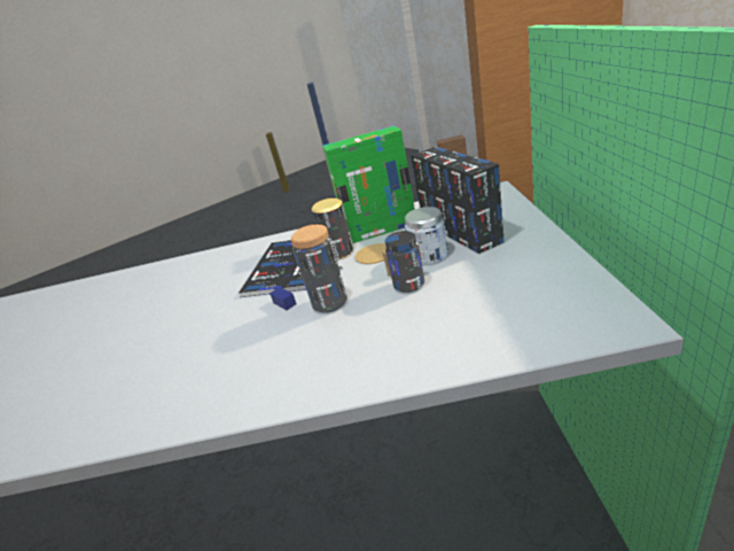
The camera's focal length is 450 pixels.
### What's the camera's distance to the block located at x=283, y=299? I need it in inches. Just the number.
33.3

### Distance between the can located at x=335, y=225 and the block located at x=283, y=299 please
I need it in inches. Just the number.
8.0

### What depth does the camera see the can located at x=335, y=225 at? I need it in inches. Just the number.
37.3

